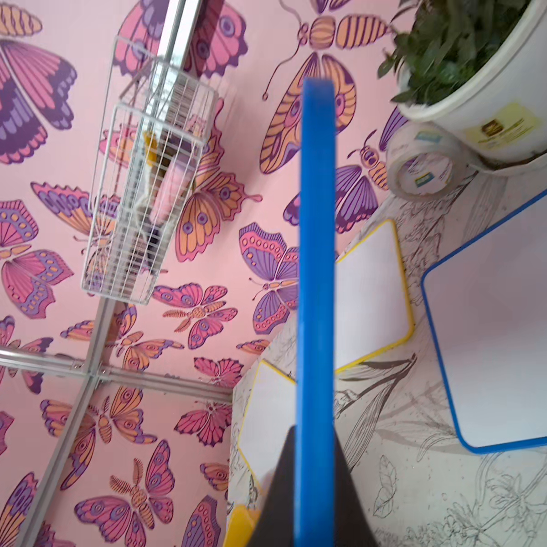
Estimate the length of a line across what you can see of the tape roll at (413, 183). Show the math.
Real size ≈ 10.3 cm
Opposite edges: (387, 159), (467, 166)
Size in pixels = √((467 - 387)² + (166 - 159)²) = 80 px
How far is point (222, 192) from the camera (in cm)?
55.4
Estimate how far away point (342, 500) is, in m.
0.07
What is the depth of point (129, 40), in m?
0.40
